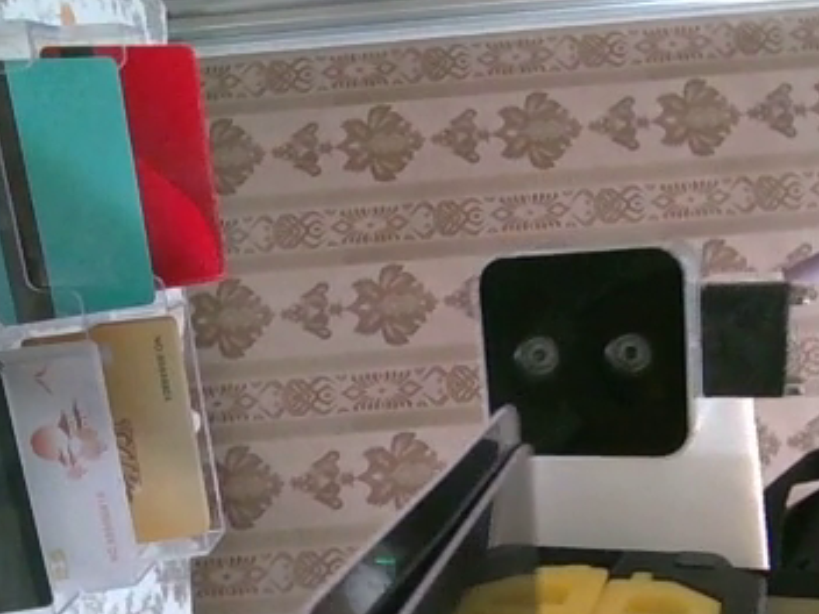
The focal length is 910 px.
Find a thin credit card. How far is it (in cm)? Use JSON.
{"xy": [159, 87], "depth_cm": 32.5}
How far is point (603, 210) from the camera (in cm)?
75.6
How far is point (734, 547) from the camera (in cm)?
18.8
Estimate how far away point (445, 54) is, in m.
0.775
